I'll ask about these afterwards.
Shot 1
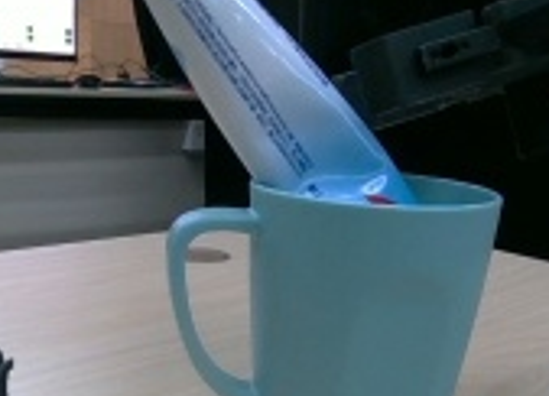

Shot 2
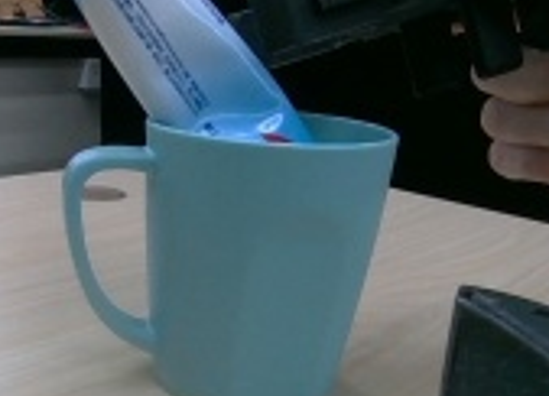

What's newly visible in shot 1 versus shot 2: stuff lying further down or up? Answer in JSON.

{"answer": "up"}

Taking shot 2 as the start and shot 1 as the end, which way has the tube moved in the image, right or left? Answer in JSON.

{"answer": "right"}

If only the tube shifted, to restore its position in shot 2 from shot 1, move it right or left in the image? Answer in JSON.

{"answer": "left"}

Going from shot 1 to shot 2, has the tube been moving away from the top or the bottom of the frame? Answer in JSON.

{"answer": "the bottom"}

